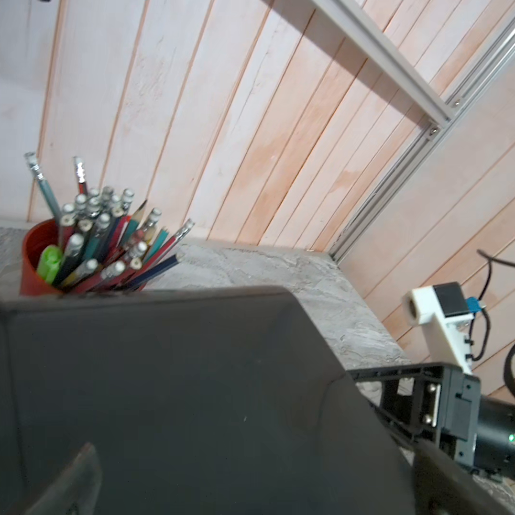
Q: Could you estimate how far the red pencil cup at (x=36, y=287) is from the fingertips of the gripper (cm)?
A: 20.7cm.
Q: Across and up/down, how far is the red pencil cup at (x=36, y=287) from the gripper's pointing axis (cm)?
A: Left by 15.4cm, then down by 2.2cm.
